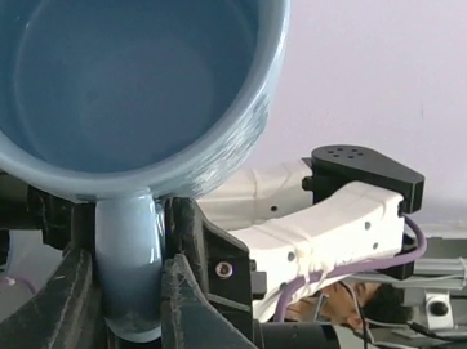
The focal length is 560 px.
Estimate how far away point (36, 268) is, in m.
0.709
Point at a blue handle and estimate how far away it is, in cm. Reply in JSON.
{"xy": [127, 231], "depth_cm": 13.0}
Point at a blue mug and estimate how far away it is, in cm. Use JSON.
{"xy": [101, 0], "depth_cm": 16.8}
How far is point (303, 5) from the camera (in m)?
0.775
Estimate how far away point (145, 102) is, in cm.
16.5
